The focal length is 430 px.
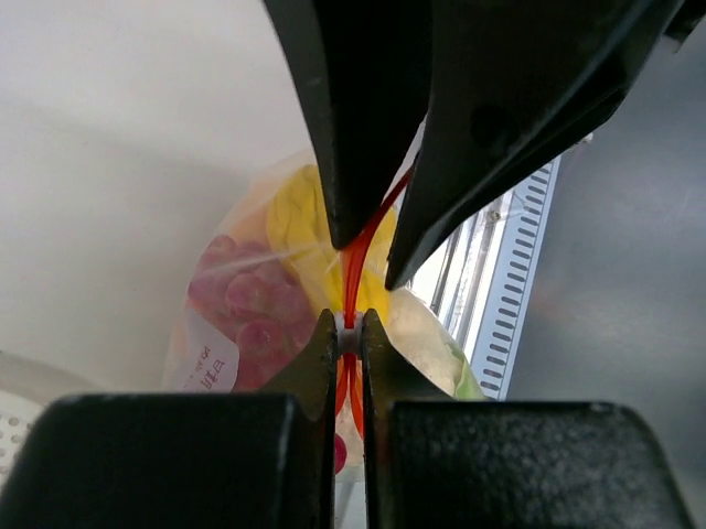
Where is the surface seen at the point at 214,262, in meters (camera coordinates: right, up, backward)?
(-0.063, 0.000, -0.194)

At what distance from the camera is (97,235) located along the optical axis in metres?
0.336

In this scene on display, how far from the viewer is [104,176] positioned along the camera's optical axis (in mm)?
344

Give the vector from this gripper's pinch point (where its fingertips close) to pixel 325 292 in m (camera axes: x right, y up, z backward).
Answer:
(-0.009, 0.007, -0.013)

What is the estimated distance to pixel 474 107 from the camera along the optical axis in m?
0.061

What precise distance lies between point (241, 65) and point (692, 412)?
0.539m

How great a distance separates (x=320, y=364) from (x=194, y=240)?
0.928 feet

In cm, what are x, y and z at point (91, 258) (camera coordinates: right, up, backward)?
(-20.6, 0.4, -33.2)

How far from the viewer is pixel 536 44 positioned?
4.8 cm

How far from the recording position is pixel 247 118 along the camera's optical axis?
1.227ft

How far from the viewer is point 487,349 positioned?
14.99 inches

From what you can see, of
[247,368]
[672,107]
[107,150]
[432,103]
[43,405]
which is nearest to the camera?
[432,103]

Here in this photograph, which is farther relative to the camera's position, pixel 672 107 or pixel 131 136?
pixel 672 107

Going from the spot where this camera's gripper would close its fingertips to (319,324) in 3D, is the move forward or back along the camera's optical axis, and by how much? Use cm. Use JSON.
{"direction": "back", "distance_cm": 2.2}

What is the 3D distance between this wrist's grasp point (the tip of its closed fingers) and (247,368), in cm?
4.7

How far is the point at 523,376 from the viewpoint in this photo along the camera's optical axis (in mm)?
383

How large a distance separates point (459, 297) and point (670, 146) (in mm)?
301

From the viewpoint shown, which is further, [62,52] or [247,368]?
[62,52]

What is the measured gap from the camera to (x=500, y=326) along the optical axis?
0.387 m

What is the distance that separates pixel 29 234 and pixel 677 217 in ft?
1.977

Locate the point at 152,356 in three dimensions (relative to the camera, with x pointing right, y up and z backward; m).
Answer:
(-0.156, -0.072, -0.329)

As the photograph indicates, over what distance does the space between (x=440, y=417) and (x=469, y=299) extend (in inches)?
14.43

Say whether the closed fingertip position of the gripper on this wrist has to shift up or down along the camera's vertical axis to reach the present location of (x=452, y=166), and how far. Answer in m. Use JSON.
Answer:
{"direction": "up", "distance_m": 0.035}

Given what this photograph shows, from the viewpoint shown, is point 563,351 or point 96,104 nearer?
point 96,104

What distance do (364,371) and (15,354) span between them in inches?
13.27

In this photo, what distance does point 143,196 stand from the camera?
0.347m

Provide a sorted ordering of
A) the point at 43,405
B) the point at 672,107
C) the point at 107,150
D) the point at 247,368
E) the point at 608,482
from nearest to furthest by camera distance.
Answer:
the point at 608,482
the point at 247,368
the point at 43,405
the point at 107,150
the point at 672,107
